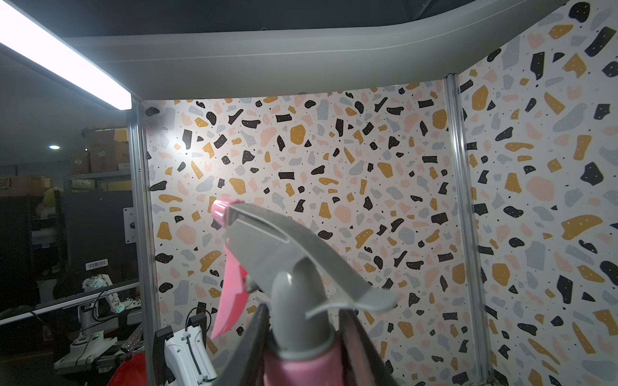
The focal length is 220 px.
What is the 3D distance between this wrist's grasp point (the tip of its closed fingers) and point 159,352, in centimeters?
51.6

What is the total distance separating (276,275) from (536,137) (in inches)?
29.72

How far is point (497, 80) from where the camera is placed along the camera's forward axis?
0.613 meters

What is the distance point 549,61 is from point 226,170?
86.7cm

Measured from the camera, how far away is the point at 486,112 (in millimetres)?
650

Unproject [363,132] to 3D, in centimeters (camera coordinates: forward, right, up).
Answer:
(75.0, 20.5, 19.1)

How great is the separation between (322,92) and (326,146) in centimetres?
17.8

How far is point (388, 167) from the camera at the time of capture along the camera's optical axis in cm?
74.7

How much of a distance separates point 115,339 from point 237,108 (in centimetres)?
122.2

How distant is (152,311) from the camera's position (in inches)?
24.31

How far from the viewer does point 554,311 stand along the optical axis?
53.1 centimetres

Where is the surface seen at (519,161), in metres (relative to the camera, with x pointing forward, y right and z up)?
(0.575, 0.573, 0.074)

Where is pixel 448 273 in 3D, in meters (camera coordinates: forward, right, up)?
(0.739, 0.493, -0.261)

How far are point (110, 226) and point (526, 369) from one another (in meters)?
1.306

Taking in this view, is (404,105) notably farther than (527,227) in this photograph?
Yes

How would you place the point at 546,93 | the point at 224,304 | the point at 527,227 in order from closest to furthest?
the point at 224,304 → the point at 546,93 → the point at 527,227

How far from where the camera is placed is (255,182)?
705mm

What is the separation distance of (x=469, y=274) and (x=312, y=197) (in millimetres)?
583

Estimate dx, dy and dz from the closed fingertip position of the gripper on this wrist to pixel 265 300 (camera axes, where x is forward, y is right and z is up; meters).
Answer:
(0.585, -0.124, -0.268)

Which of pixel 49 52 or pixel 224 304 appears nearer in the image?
pixel 224 304

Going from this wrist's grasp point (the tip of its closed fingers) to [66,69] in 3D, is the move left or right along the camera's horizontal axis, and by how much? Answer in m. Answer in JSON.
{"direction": "left", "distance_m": 0.460}

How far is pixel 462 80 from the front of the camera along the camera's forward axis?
0.723m

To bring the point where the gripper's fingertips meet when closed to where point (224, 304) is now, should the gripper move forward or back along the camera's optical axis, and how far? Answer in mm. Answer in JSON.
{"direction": "forward", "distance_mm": 32}

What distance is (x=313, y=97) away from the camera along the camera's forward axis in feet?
2.444

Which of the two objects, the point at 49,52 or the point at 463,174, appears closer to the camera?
the point at 49,52

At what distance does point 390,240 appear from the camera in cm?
73.5

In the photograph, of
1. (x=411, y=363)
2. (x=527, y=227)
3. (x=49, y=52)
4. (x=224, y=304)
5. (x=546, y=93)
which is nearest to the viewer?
(x=224, y=304)
